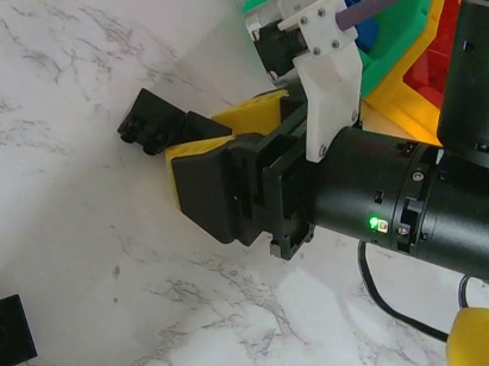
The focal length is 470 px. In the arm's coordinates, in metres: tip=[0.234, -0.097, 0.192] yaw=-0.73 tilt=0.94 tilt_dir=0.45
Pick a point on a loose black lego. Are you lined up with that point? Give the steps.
Loose black lego: at (6, 335)
Where the gripper would land if it went straight down: (56, 333)
Offset right in the image ≈ -0.028 m
Offset up in the image ≈ -0.002 m
Image right, in the arm's axes = (cos(yaw), sin(yaw)) = (cos(-0.73), sin(-0.73)) = (0.745, -0.667)
Image up, in the arm's axes = (-sin(yaw), cos(yaw)) = (0.667, 0.745)
Move = offset right * image right + offset up * image up = -0.028 * (0.745, -0.667) + (-0.002) * (0.667, 0.745) = (-0.022, 0.017) m
New position = tip + move = (0.234, -0.097) + (-0.022, 0.017) = (0.212, -0.080) m
Distance to move = sqrt((-0.022)^2 + 0.017^2) = 0.028 m
Lined up (within 0.02 m)? 0.028 >= 0.02, so no
